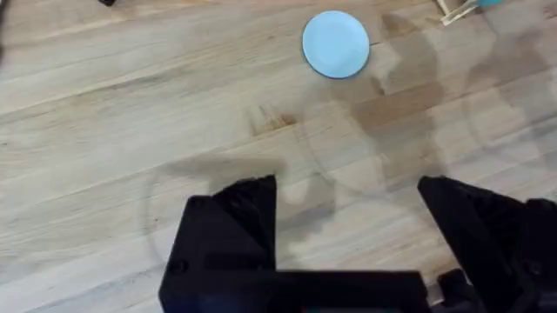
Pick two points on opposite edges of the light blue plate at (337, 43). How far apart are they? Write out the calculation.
Physical span ≈ 11.7 cm
Edges: (302, 44), (370, 44)
Span in the image = 370 − 302 = 68 px
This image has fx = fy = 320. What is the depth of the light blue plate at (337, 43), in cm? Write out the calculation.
Distance from the camera = focal length × physical span / span in the image = 320 × 11.7 / 68 = 55.1 cm
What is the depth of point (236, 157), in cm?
49.6
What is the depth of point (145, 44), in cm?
48.8
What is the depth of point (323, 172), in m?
0.52
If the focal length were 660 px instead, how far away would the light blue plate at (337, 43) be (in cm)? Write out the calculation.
Distance from the camera = focal length × physical span / span in the image = 660 × 11.7 / 68 = 113.6 cm
